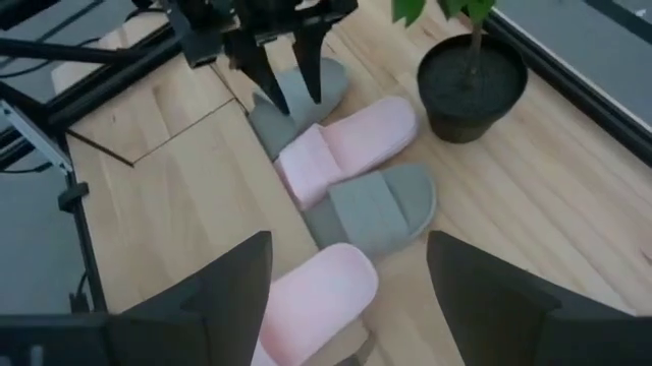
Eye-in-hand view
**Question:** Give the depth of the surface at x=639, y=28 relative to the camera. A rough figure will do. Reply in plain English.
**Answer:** From where the picture was taken, the surface at x=639, y=28 is about 136 centimetres away.

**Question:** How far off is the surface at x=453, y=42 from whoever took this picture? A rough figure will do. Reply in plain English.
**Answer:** The distance from the camera to the surface at x=453, y=42 is 41 centimetres.

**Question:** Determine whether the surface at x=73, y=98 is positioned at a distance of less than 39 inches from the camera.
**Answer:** Yes

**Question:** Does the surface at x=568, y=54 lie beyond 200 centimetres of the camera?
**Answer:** No

